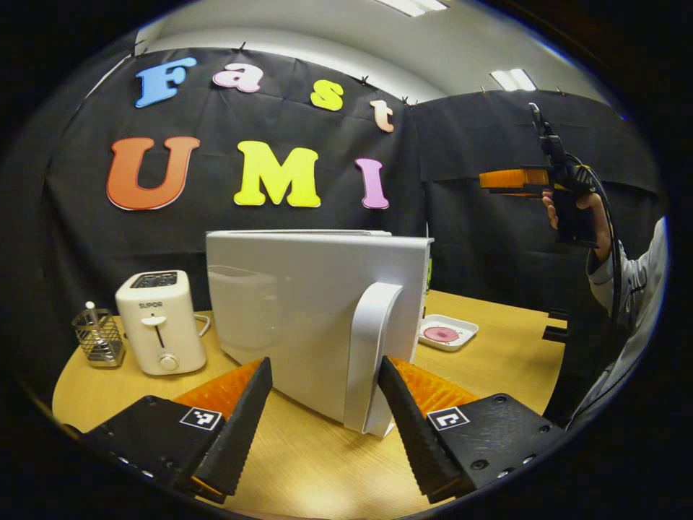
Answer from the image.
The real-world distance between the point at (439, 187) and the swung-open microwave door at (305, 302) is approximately 125.4 cm.
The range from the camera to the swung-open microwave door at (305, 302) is 18.7 cm.
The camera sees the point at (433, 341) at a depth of 42.2 cm.
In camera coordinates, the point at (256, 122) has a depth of 67.6 cm.
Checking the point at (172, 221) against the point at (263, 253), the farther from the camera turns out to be the point at (172, 221).
